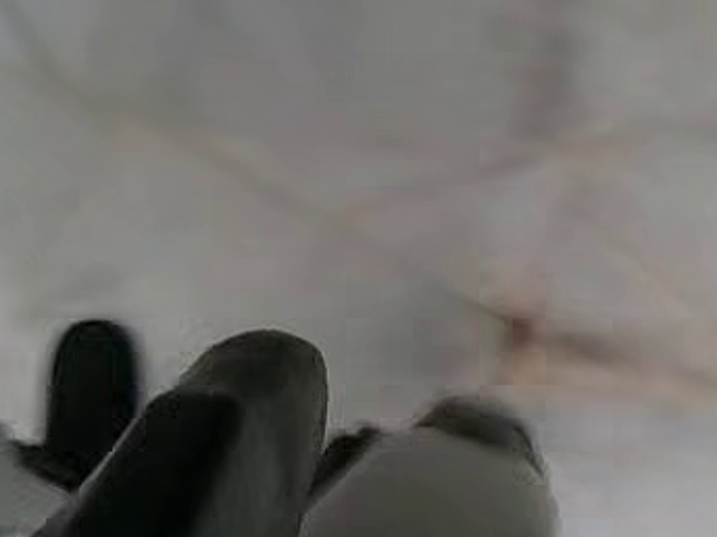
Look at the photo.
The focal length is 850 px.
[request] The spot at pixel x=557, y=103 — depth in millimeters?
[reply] 675 millimeters
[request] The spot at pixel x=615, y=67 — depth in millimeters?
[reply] 674 millimeters
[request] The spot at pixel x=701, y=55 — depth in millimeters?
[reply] 672 millimeters
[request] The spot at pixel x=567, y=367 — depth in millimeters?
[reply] 668 millimeters
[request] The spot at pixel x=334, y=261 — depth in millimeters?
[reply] 688 millimeters
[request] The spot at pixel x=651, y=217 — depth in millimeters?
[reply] 666 millimeters
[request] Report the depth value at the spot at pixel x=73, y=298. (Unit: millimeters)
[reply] 717 millimeters
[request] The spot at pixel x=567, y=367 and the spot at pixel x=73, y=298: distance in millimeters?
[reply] 405 millimeters
